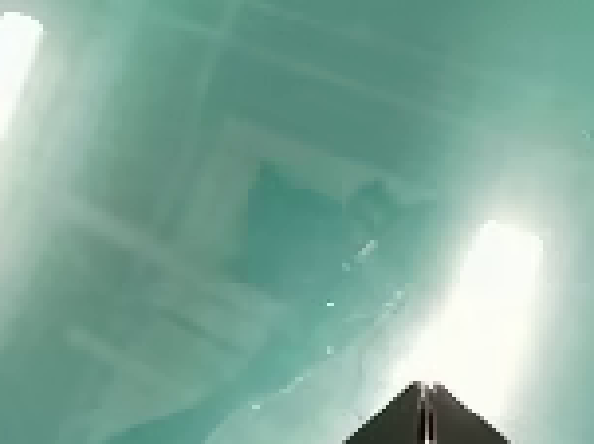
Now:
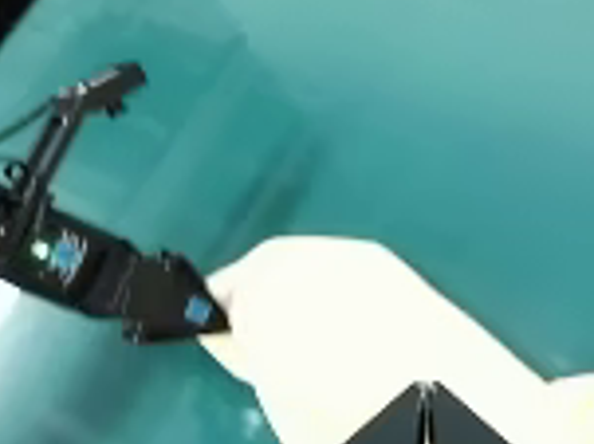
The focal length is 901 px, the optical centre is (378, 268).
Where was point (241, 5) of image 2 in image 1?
out of view
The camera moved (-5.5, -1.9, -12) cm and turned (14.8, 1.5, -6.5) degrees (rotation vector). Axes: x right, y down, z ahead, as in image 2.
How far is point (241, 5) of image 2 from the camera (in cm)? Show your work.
In image 1: out of view, so can't triangulate
Depth ≈ 79.3 cm
